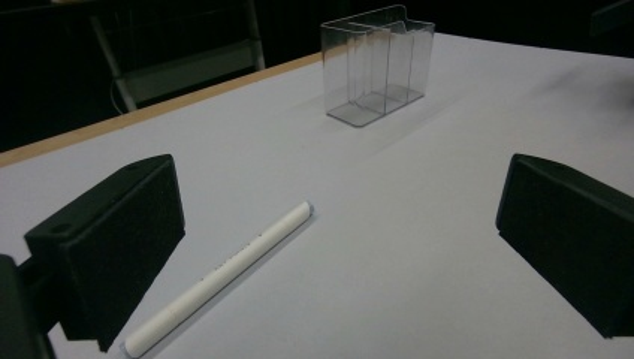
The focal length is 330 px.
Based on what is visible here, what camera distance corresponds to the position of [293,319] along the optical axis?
0.189 meters

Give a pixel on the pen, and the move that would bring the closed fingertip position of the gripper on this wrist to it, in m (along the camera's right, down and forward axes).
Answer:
(225, 272), offset (-0.063, 0.064, 0.098)

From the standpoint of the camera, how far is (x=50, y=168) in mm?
353

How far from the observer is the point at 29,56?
4.246 feet

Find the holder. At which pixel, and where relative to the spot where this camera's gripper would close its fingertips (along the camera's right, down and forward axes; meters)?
(379, 63), offset (0.060, -0.118, 0.233)

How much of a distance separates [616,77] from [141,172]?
1.872 ft

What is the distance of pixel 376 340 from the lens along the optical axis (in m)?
0.175

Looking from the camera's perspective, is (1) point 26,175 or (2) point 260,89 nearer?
(1) point 26,175

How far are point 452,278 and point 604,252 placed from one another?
0.493 ft

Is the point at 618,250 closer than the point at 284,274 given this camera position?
Yes

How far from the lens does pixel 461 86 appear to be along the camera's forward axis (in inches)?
17.47

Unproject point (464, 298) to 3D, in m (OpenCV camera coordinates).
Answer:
(0.087, 0.070, 0.191)

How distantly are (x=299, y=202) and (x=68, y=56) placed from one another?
1.610m

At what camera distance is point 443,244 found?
22.4cm

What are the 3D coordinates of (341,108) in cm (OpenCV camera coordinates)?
(2.9, -8.3, 37.8)

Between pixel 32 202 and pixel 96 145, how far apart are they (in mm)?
104

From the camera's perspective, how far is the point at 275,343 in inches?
7.02

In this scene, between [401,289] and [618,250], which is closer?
[618,250]

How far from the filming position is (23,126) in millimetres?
1406
